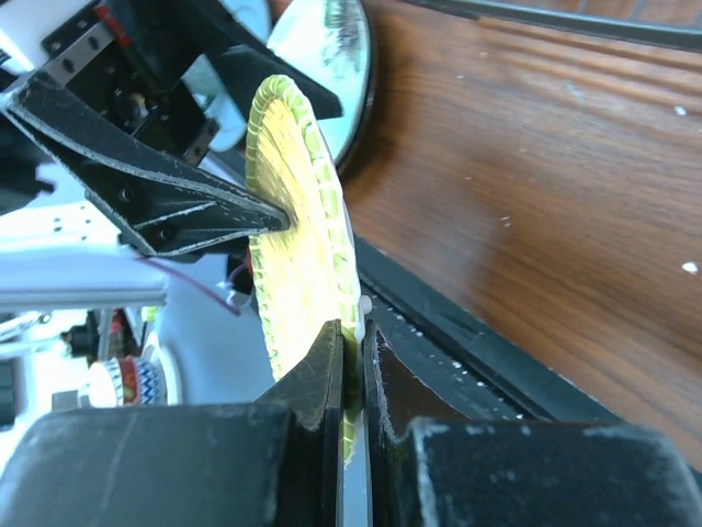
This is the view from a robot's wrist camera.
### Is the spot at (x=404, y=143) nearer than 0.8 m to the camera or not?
yes

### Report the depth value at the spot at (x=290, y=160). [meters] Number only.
0.188

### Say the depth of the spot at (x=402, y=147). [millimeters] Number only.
371

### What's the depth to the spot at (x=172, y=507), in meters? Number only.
0.029

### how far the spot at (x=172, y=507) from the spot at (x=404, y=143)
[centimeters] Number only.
36.5

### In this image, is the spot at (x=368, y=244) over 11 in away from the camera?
yes

